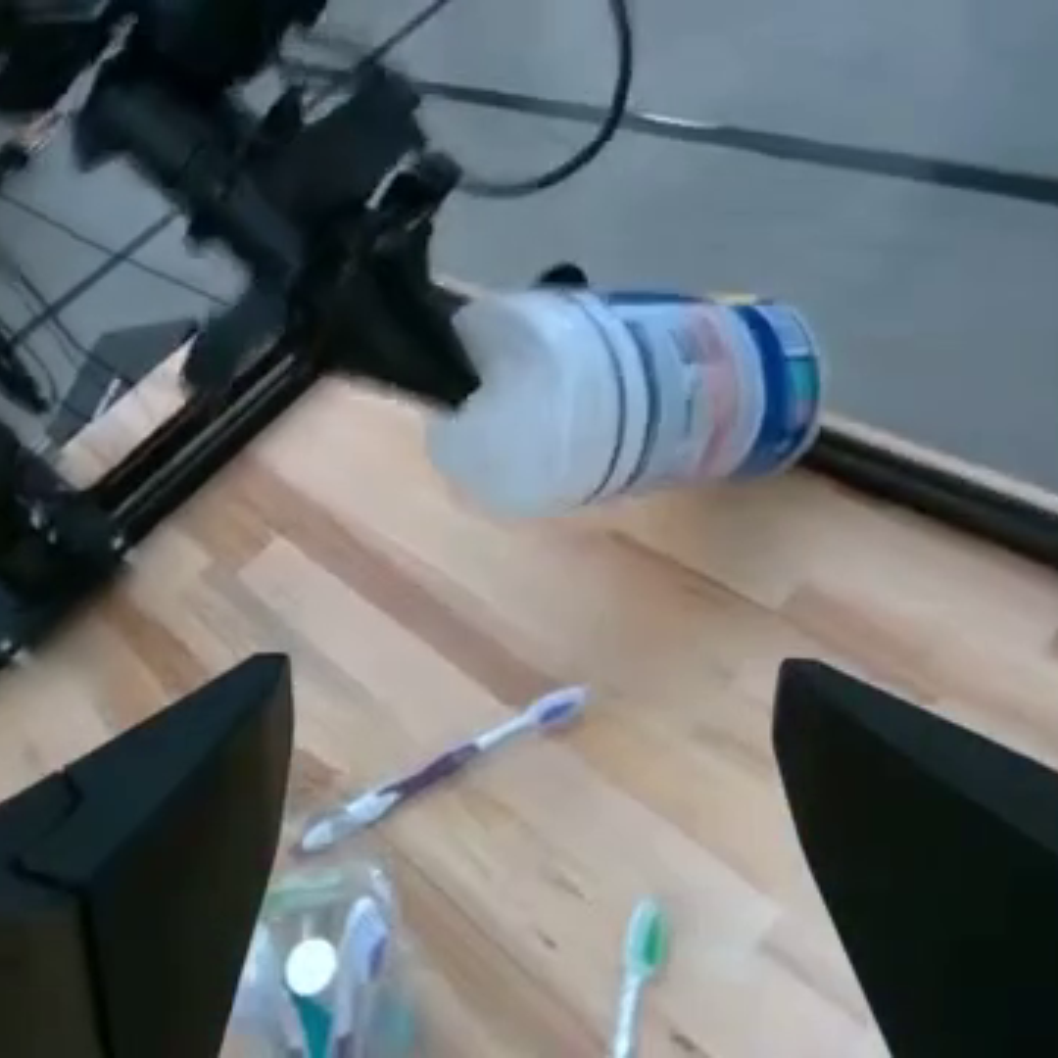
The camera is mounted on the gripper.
If the white Lysol wipes canister seen at [650, 392] had to go to where the toothbrush seen at [556, 706] is, what would the move be in the camera's left/right, up/down and forward/back directions?
3.9 cm left, 16.3 cm down and 5.9 cm forward.

Is the white Lysol wipes canister more than 6 cm wide? True or false?
True.

